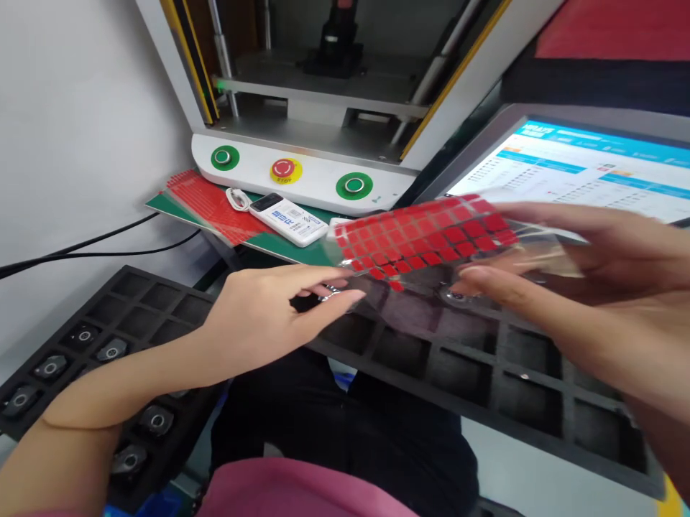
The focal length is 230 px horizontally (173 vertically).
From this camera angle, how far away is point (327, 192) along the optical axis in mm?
406

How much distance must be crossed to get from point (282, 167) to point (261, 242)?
0.17 m

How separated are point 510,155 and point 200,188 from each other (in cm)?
47.7

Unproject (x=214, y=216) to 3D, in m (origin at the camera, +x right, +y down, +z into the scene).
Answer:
(-0.237, -0.104, 0.381)

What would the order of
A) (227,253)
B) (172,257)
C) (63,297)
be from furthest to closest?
(227,253)
(172,257)
(63,297)

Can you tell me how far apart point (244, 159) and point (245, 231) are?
17.7 centimetres

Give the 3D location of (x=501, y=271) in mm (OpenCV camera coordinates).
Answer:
(73, 8, 139)

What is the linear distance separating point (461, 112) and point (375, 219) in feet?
0.84

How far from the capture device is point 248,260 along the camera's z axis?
735 mm

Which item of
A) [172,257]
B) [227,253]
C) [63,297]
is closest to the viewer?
[63,297]

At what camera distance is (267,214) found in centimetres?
37.6

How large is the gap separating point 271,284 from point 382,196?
1.121ft

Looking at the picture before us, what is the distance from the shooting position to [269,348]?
12.5 cm

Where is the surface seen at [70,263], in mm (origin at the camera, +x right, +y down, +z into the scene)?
(-615, 16, 373)

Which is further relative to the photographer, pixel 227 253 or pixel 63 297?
pixel 227 253

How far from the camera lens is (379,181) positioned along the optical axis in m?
0.41

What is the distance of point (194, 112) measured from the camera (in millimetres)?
334

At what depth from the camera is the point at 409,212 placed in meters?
0.15

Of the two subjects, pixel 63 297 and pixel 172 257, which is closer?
pixel 63 297

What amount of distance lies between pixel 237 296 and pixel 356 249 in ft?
0.28

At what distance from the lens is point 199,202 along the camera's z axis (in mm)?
390

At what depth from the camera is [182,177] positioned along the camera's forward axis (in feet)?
1.37
